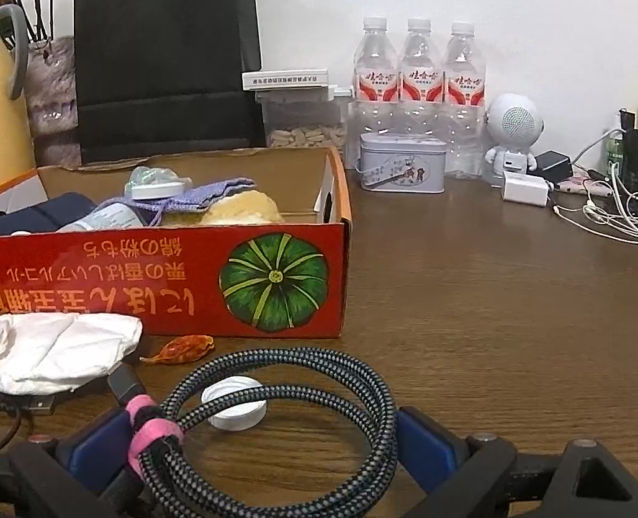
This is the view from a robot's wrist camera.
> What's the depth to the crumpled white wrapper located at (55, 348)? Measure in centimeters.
~21.2 cm
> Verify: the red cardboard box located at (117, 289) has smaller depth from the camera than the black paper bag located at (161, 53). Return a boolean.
True
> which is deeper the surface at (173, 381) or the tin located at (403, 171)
The tin located at (403, 171)
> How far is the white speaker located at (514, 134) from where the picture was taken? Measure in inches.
~23.3 in
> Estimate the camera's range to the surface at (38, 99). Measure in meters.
~0.554 m
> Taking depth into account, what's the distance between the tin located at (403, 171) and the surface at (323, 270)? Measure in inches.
~13.5 in
